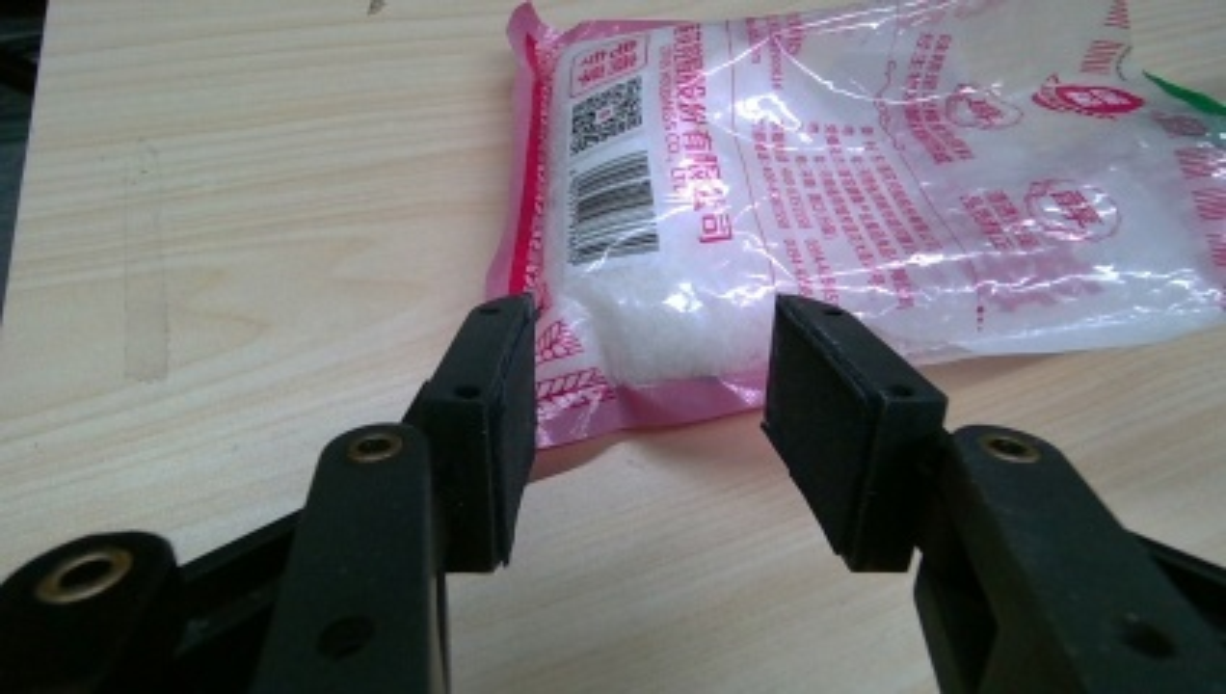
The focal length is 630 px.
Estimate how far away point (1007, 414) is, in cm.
17.2
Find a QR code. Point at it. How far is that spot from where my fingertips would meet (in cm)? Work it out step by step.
Where the fingertips would meet: pixel (669, 358), depth ≈ 11.2 cm
QR code: pixel (605, 114), depth ≈ 16.7 cm
Forward = object depth − fingertip depth = 16.7 − 11.2 = 5.5 cm
Right of the fingertips ≈ -1.2 cm
Down from the fingertips ≈ -6.4 cm
Straight-line distance = √(forward² + right² + down²) = √(5.5² + (-1.2)² + (-6.4)²) = 8.5 cm
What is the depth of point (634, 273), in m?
0.145
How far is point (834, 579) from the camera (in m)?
0.142
